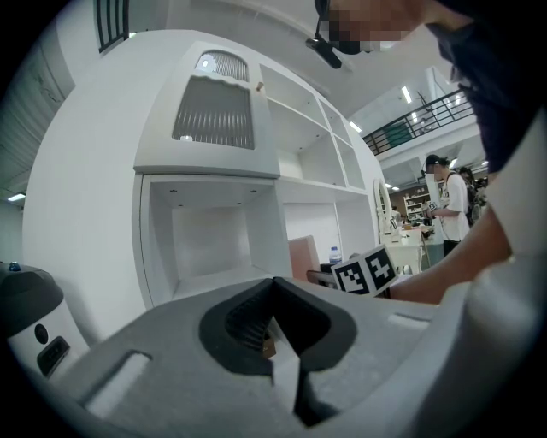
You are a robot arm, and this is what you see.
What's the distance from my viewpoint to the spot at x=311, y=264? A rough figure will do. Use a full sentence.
By my estimate, the spot at x=311, y=264 is 32 centimetres from the camera.
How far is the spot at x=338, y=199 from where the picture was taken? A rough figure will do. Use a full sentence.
The camera is separated from the spot at x=338, y=199 by 75 centimetres.
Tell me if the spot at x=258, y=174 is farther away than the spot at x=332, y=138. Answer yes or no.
No
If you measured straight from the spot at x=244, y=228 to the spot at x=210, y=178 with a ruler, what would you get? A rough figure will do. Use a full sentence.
From the spot at x=244, y=228 to the spot at x=210, y=178 it is 32 centimetres.
